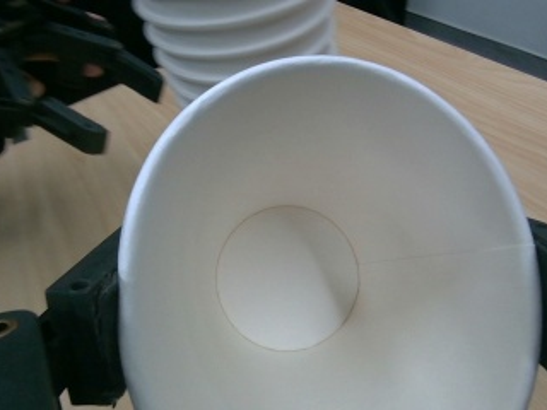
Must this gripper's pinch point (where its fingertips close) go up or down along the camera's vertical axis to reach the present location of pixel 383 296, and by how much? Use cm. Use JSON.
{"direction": "down", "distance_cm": 2.0}

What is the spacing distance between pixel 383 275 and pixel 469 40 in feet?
5.597

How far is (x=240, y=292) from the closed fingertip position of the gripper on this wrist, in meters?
0.034

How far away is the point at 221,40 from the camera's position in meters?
0.144

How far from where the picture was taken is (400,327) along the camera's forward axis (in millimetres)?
96

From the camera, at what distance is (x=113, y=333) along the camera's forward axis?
6.4 centimetres

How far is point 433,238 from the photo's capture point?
9.1 centimetres

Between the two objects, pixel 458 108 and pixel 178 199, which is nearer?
pixel 178 199

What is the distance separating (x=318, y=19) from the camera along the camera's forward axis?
0.508 feet

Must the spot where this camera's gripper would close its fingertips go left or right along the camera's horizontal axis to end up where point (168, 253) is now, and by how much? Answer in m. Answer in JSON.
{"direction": "left", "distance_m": 0.038}

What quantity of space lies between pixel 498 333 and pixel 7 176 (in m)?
0.527

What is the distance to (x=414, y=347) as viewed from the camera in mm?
90

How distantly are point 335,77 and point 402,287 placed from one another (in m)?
0.058

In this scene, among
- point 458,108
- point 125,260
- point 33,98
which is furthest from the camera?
point 458,108

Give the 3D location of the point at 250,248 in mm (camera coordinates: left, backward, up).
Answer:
(7, -119, -14)

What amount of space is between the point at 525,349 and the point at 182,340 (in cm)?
6.9

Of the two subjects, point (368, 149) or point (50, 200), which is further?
point (50, 200)

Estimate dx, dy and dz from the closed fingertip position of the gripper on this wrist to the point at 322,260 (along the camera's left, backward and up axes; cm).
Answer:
(0.0, -0.9, -1.2)

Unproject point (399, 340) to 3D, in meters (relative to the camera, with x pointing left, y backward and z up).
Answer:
(-0.033, -0.094, -0.035)

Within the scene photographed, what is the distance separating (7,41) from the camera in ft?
0.822

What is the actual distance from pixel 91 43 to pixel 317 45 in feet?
0.632

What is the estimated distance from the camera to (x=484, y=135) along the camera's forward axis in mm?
354

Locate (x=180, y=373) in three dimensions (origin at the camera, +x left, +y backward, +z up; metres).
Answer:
(0.018, -0.073, -0.033)

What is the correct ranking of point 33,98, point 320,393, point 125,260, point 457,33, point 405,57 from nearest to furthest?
point 125,260, point 320,393, point 33,98, point 405,57, point 457,33

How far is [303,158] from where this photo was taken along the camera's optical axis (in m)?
0.100

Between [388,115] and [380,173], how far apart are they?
0.017 meters
